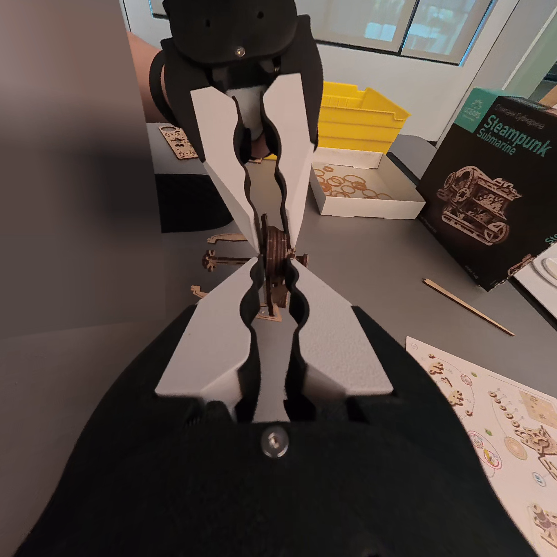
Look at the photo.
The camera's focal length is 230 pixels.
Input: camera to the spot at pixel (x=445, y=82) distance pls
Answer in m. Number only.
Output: 2.493
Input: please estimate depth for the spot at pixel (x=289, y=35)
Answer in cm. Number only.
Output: 13.4
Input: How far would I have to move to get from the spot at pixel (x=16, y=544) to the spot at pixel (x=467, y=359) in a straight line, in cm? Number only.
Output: 36.2
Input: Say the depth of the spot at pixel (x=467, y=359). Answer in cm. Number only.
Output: 23.9
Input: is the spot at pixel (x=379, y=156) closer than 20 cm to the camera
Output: No
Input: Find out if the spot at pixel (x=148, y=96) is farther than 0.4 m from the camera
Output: No
